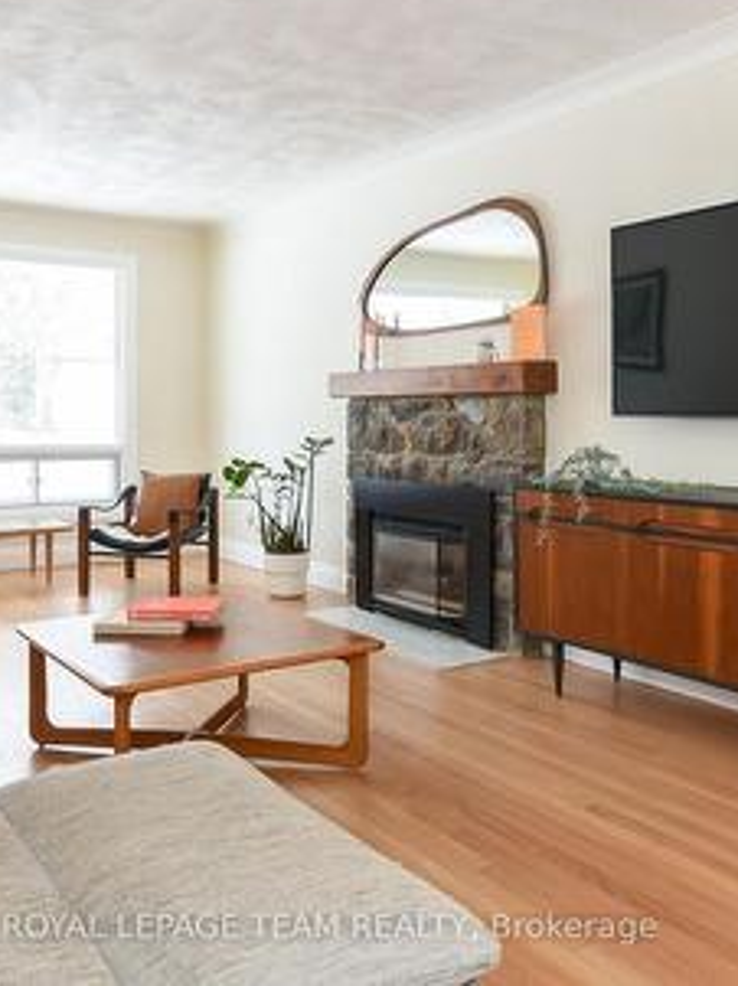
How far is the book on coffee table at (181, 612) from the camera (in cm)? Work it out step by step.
Endpoints: (127, 610), (222, 610)
True span: about 31.5 cm
Apparent span = 222 - 127 = 95 px
Focal length: about 940 px
Distance = focal length * true span / apparent span = 940 * 31.5 / 95 = 311.7 cm
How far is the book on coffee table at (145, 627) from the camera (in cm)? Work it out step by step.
Endpoints: (92, 625), (189, 627)
True span: about 31.5 cm
Apparent span = sqrt((189 - 92)^2 + (627 - 625)^2) = 97 px
Distance = focal length * true span / apparent span = 940 * 31.5 / 97 = 305.3 cm
